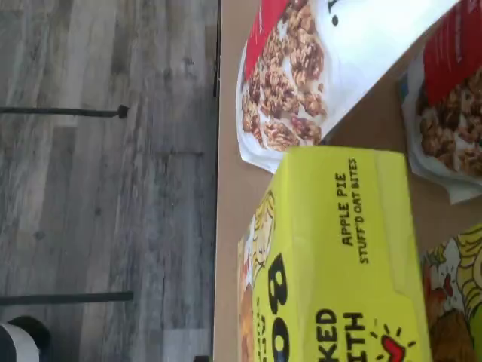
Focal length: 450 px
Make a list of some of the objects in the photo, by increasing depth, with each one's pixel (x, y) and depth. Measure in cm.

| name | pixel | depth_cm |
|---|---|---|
| yellow snack box | [328, 271] | 15.8 |
| granola bag | [305, 64] | 23.5 |
| granola bag | [452, 274] | 25.1 |
| granola bag | [440, 90] | 31.1 |

